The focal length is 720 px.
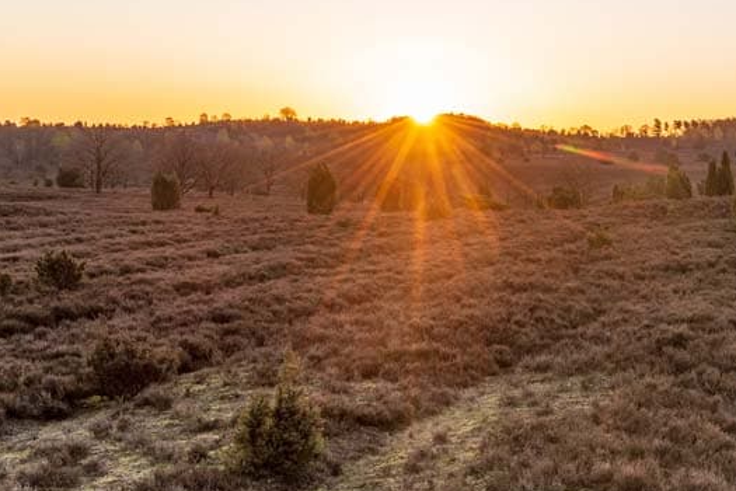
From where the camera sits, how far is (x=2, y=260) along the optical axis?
33971 mm

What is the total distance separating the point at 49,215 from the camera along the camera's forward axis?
5220 cm

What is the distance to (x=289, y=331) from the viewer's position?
22.3 meters

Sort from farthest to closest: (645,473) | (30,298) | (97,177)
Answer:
(97,177)
(30,298)
(645,473)

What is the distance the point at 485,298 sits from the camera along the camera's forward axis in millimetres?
25867

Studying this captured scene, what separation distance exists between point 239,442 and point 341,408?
3116 mm

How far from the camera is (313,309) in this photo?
25.1 meters

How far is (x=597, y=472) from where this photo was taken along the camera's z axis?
1047 cm

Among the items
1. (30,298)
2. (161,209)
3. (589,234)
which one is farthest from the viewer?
(161,209)

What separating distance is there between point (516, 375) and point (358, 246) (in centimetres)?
2341

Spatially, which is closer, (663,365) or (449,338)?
(663,365)

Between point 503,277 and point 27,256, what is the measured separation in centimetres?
2172

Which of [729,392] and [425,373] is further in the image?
[425,373]

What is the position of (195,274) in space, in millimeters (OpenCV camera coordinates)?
(-6883, 1138, 30634)

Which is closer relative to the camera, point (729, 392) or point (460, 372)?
point (729, 392)

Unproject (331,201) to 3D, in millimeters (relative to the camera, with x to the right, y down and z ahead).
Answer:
(-2746, -3561, 58303)

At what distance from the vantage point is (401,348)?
64.4ft

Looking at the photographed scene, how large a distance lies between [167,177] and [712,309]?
45023 mm

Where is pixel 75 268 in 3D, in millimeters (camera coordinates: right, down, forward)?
(-10337, 785, 27538)

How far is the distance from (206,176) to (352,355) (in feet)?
213

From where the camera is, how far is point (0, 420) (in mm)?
15518

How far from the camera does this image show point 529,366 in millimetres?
18252

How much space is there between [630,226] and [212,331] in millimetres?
32717
